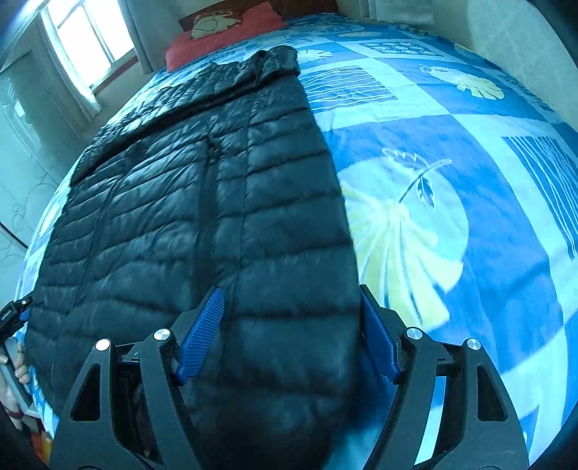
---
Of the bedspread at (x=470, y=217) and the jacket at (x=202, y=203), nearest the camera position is the bedspread.
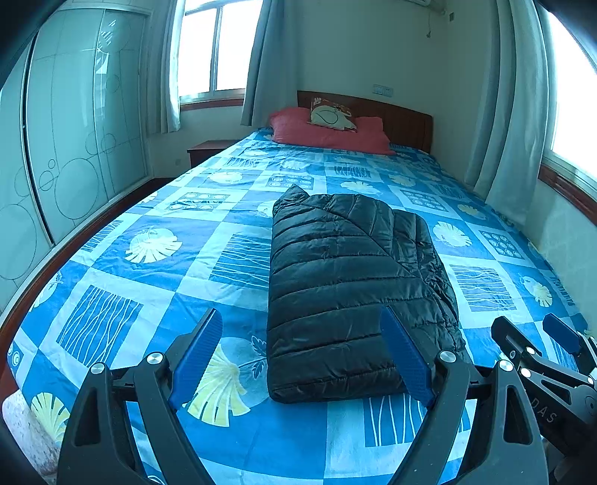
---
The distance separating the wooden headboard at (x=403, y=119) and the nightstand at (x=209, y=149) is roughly 158 cm.
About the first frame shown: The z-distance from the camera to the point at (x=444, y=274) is 9 cm.
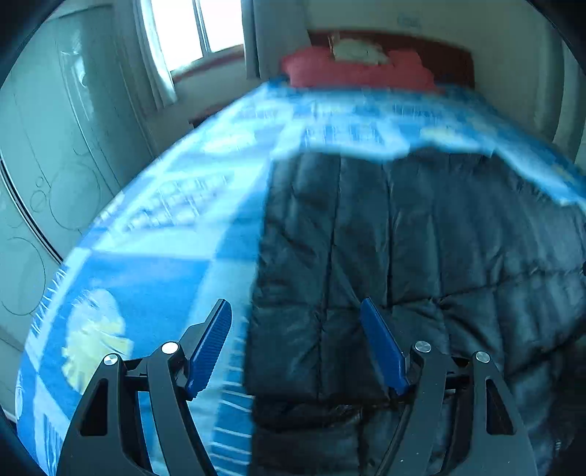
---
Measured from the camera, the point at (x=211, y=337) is 9 cm away.
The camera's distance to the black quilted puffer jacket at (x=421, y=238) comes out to 17 cm.
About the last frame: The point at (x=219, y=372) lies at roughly 13 cm from the camera.
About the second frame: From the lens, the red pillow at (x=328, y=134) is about 134 cm away.
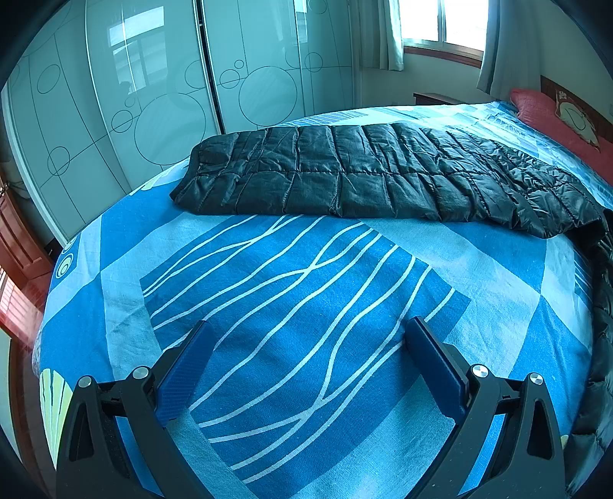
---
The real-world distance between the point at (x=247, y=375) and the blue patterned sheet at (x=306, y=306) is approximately 4 cm.
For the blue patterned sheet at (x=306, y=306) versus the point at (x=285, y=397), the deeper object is the blue patterned sheet at (x=306, y=306).
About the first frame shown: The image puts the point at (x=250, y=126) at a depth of 19 cm.
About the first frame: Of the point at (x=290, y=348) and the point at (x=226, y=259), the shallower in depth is the point at (x=290, y=348).
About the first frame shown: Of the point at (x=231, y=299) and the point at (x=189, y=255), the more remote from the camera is the point at (x=189, y=255).
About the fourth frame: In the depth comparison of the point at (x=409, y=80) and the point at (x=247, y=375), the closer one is the point at (x=247, y=375).
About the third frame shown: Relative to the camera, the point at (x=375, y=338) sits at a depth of 9 cm.
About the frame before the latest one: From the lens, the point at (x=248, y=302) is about 17 cm away.
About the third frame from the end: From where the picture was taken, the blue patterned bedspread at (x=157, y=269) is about 35 cm away.
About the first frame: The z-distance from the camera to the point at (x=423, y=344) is 6 cm.
